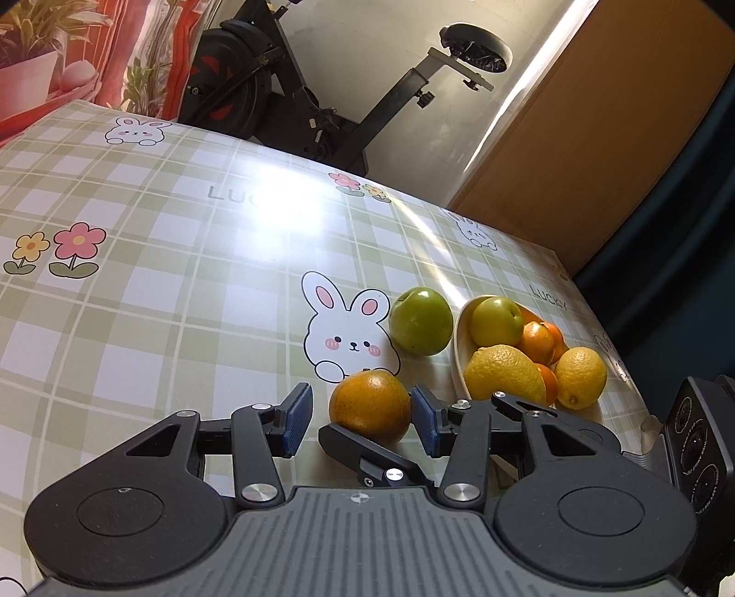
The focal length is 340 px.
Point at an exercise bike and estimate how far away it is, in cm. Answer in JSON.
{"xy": [230, 96], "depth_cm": 88.1}
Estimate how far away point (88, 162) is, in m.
0.216
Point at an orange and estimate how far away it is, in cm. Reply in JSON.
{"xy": [368, 402], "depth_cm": 14.3}
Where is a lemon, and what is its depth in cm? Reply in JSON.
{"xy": [501, 368], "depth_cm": 20.0}
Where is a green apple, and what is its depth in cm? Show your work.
Location: (419, 320)
Edge pixels: (415, 353), (428, 288)
Apparent span = √((428 - 415)² + (353 - 288)²) = 66 px
Real span ≈ 4.5 cm
Distance = focal length × real span / apparent span = 340 × 4.5 / 66 = 23.2 cm
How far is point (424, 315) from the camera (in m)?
0.219
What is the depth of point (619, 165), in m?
0.473
